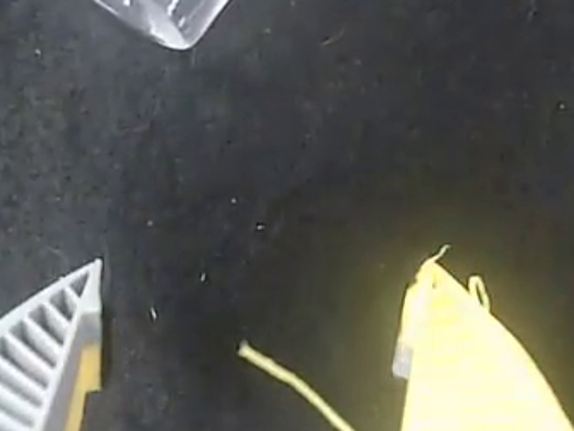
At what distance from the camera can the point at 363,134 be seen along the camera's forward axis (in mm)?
151

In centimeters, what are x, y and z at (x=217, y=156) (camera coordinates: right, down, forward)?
(-1.3, -1.1, 14.8)

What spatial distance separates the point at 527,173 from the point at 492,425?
0.068 meters

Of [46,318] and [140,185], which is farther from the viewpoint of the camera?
[140,185]

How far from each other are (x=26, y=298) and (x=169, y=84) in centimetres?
4.9

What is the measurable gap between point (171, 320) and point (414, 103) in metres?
0.062

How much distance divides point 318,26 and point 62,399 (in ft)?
0.288

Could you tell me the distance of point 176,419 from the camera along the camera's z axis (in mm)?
145

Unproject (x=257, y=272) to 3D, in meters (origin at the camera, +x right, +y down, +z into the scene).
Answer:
(-0.006, 0.011, 0.148)

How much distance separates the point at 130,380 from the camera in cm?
14.4

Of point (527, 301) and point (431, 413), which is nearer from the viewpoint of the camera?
point (431, 413)

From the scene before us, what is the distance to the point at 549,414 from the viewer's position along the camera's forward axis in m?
0.101

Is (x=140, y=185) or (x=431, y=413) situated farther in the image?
(x=140, y=185)

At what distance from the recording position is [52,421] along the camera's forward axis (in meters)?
0.092

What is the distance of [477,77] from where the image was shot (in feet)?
0.506

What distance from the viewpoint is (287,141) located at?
149 mm

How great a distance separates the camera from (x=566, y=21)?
0.157m

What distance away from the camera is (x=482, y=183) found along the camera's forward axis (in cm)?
15.4

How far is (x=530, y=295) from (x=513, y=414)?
0.186ft

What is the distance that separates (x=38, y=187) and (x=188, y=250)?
0.031m

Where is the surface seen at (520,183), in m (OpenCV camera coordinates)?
(0.044, -0.006, 0.155)
